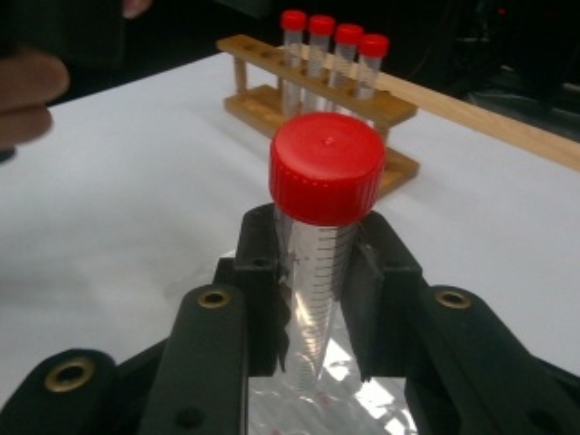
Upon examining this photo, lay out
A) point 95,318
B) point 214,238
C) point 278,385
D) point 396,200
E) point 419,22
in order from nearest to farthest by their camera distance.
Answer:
point 278,385 < point 95,318 < point 214,238 < point 396,200 < point 419,22

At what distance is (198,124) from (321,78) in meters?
0.175

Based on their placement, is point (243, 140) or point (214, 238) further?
point (243, 140)

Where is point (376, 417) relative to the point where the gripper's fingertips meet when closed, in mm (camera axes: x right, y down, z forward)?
(30, 72, 44)

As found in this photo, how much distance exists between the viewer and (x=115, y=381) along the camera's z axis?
0.184ft

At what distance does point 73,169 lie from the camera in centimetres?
39.7

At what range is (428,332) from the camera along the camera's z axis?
0.066 metres

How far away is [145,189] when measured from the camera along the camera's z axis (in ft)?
1.229

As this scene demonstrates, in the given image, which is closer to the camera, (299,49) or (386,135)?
(386,135)

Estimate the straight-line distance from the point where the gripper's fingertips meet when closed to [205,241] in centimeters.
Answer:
22.4

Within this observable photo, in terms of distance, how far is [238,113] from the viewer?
0.470m

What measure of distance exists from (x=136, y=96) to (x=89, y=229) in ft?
0.843

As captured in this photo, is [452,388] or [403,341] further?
[403,341]

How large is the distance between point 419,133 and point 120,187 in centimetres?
32.7

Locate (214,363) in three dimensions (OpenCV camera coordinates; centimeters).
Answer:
(-1.0, 2.0, 5.4)

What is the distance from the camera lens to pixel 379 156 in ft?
0.190

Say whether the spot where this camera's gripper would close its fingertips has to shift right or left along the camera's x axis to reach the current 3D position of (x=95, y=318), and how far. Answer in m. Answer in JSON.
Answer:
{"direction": "left", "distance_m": 0.140}

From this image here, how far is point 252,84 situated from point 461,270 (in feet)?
1.247

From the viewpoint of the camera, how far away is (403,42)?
1564 mm

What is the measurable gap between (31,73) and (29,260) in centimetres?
19.9

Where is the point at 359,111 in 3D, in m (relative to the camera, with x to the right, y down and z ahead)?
(0.056, -0.087, 0.324)

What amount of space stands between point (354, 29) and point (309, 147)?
0.986 feet

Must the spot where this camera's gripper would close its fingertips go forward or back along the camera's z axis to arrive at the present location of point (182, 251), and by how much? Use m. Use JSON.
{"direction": "forward", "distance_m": 0.203}

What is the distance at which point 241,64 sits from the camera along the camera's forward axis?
0.451 metres

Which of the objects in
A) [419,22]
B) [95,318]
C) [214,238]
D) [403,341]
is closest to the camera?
[403,341]

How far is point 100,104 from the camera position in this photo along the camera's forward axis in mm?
506

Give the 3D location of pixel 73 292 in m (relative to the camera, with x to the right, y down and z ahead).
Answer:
(-0.161, 0.056, 0.285)
